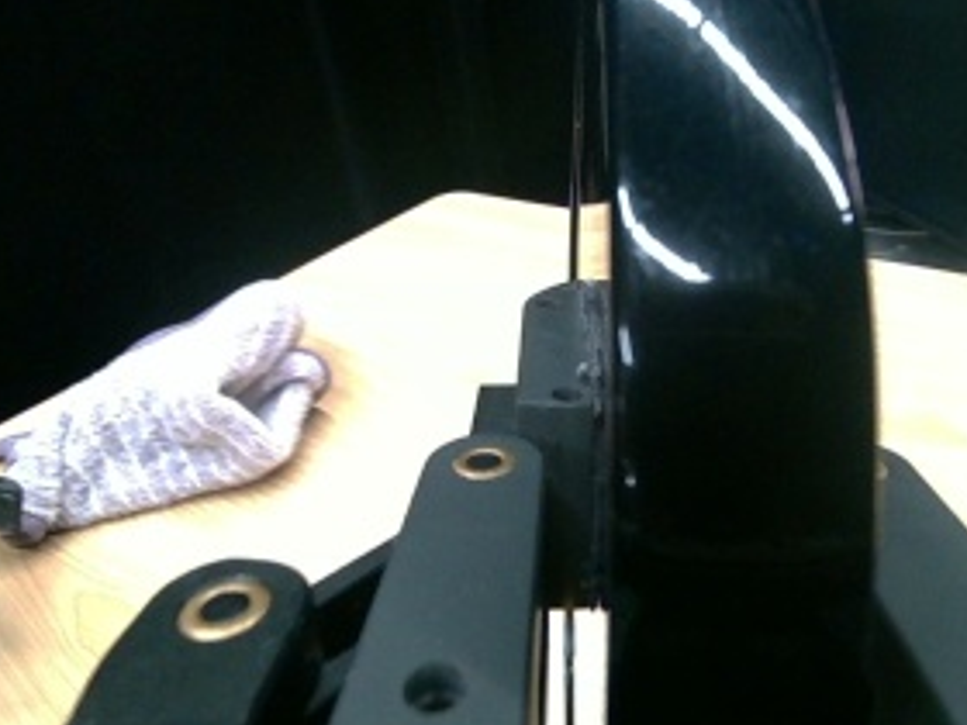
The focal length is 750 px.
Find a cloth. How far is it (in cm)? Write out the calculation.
Location: (177, 426)
Edge pixels: (122, 358), (194, 496)
Span in pixels = sqrt((194 - 122)^2 + (496 - 358)^2) = 156 px
Actual span ≈ 7.9 cm
Depth = focal length * actual span / span in pixels = 750 * 7.9 / 156 = 38.0 cm
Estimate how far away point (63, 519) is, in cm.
37.1
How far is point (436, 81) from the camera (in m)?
1.437
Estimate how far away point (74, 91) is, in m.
1.020
